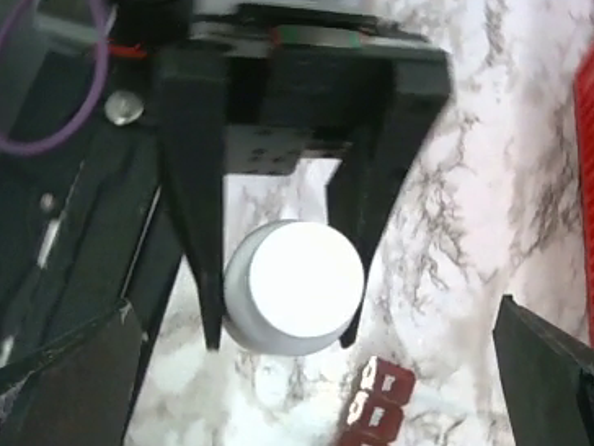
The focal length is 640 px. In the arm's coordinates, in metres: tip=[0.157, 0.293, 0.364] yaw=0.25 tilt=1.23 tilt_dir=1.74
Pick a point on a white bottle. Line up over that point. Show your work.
White bottle: at (294, 278)
Going straight down, the gripper lands at: (234, 429)
Error right in the picture ~ 0.003 m
Error up in the picture ~ 0.028 m
Picture right, in the arm's axes = (cos(yaw), sin(yaw)) = (cos(0.25), sin(0.25)) = (0.969, 0.247)
Picture up, in the arm's axes = (-sin(yaw), cos(yaw)) = (-0.247, 0.969)
Move = error right * picture right + error up * picture up = 0.003 * (0.969, 0.247) + 0.028 * (-0.247, 0.969) = (-0.004, 0.028) m
New position = tip + move = (0.157, 0.293) + (-0.004, 0.028) = (0.153, 0.321) m
Distance to move = sqrt((-0.004)**2 + 0.028**2) = 0.028 m
Lined up to begin with (within 0.02 m)? 0.028 >= 0.02, so no
